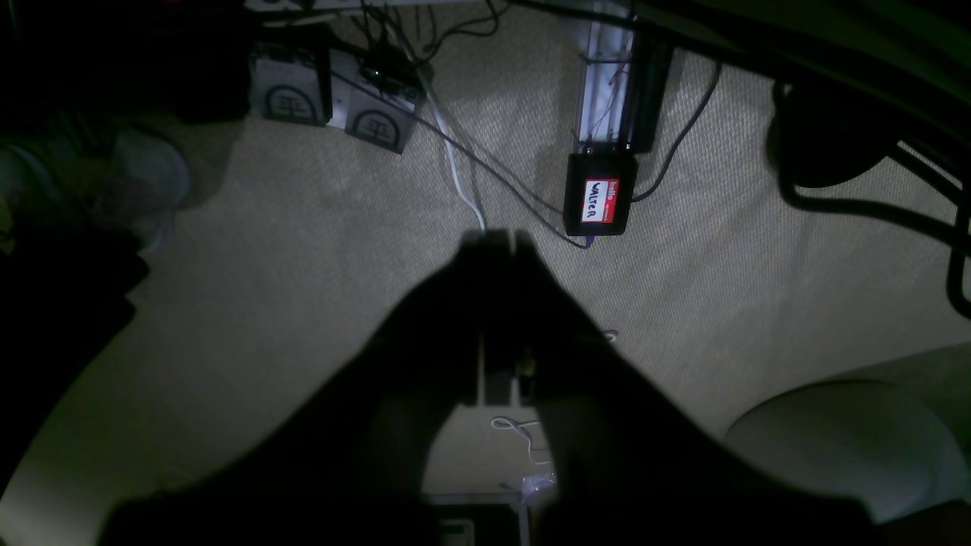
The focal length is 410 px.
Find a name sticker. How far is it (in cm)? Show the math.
Pixel: (600, 199)
Edges: (597, 223), (602, 179)
Span in pixels = sqrt((602 - 597)**2 + (223 - 179)**2) = 44 px
Physical span ~ 6.7 cm
Depth = focal length * physical span / span in pixels = 410 * 6.7 / 44 = 62.4 cm
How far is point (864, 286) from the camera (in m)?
0.86
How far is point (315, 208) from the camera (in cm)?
70.8
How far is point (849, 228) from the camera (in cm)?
77.5
